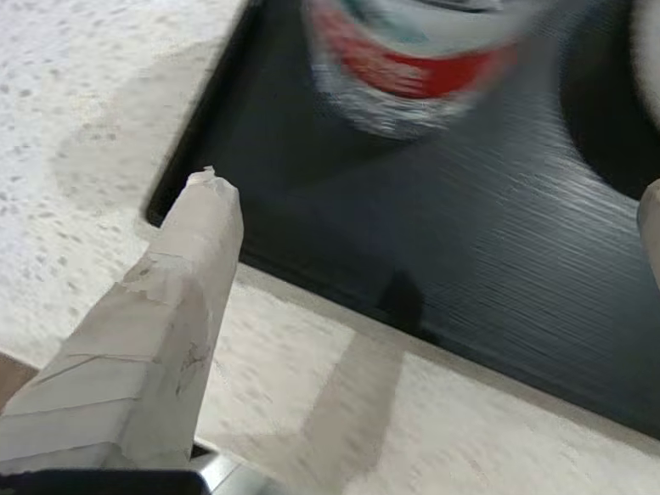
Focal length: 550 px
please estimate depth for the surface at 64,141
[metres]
0.220
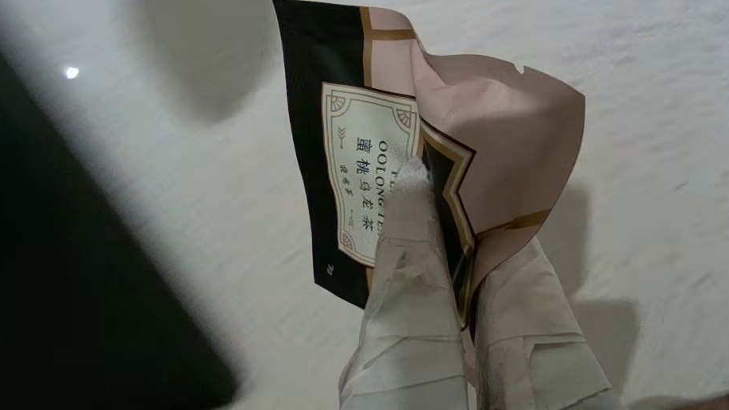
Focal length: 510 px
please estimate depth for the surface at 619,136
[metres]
0.180
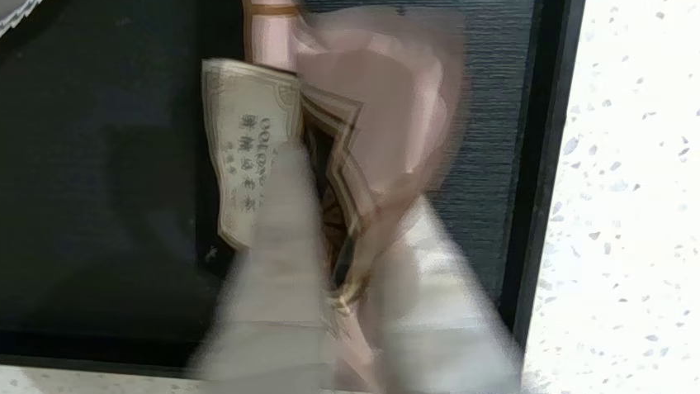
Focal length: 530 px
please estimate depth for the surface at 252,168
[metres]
0.126
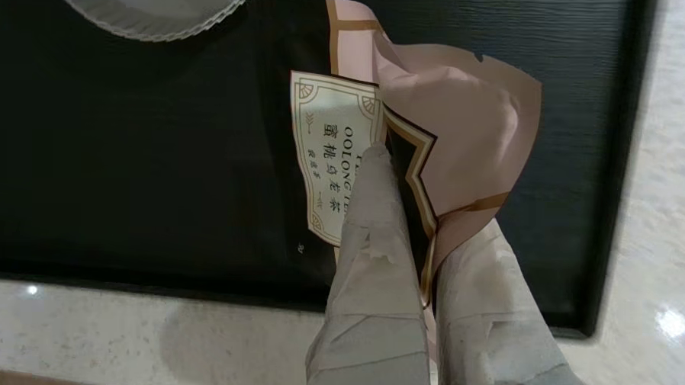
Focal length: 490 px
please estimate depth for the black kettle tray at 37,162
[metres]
0.228
